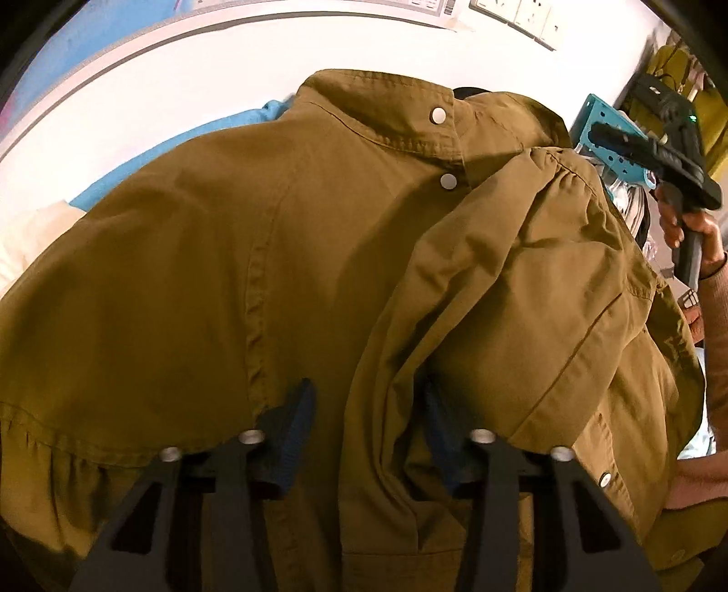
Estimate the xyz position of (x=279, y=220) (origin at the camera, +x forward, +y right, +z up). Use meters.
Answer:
(0.135, -0.044, 0.049)

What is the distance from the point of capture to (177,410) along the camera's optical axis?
106 millimetres

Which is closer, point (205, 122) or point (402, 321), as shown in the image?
point (402, 321)

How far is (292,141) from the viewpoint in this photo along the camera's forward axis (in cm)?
14.3

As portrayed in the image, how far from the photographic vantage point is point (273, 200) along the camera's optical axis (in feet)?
0.445

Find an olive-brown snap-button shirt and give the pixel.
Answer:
(255, 283)

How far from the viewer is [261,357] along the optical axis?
123 mm

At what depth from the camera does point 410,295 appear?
11.3 centimetres

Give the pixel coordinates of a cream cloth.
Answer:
(32, 237)

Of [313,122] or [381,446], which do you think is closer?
[381,446]

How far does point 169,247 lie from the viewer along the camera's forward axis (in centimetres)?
11.5

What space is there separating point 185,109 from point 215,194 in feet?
0.453

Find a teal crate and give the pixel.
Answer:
(625, 125)

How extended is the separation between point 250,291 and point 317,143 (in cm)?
10.0

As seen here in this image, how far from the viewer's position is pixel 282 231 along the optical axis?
0.440ft

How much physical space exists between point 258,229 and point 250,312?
4.3 centimetres

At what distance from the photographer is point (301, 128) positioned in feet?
0.479

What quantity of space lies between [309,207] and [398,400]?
0.347 feet

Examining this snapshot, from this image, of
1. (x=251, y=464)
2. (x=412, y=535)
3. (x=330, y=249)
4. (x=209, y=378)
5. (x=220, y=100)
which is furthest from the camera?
(x=220, y=100)

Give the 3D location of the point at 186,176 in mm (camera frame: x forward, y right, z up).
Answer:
(121, -100, 78)
